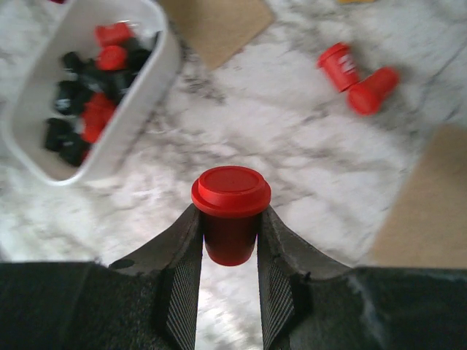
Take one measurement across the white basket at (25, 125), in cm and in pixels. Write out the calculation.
Real span ≈ 16.2 cm
Edge pixels: (36, 57), (147, 117)
Apparent span = √((147 − 36)² + (117 − 57)²) = 126 px
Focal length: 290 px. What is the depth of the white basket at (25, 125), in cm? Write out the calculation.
Distance from the camera = focal length × real span ÷ apparent span = 290 × 16.2 ÷ 126 = 37.3 cm
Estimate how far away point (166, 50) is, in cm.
31.9
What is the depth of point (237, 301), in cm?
32.2
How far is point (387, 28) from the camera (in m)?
0.300
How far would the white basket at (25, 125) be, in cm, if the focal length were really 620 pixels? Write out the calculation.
Distance from the camera = focal length × real span ÷ apparent span = 620 × 16.2 ÷ 126 = 79.7 cm
